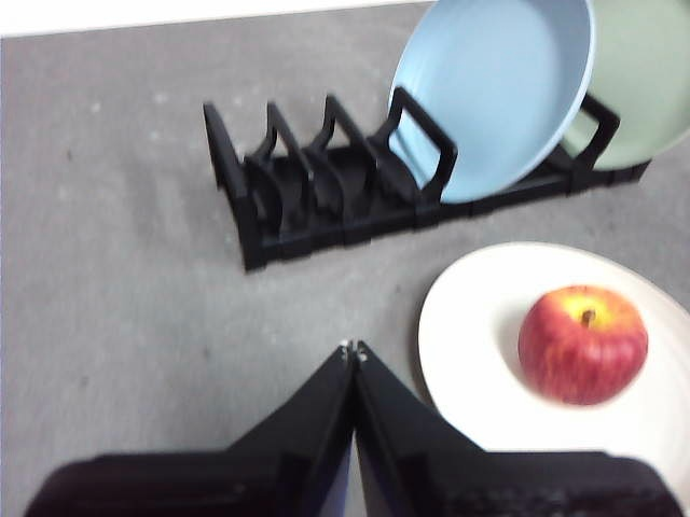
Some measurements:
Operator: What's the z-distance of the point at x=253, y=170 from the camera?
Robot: 42.4 centimeters
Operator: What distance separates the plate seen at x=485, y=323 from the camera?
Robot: 35.5 centimeters
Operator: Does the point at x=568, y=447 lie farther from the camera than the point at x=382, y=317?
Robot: nope
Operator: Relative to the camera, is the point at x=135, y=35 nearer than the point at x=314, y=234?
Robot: nope
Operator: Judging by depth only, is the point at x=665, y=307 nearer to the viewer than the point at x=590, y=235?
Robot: yep
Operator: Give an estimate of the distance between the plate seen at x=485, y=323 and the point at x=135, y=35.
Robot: 57.6 centimeters
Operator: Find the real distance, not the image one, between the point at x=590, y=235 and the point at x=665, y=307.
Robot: 10.1 centimeters
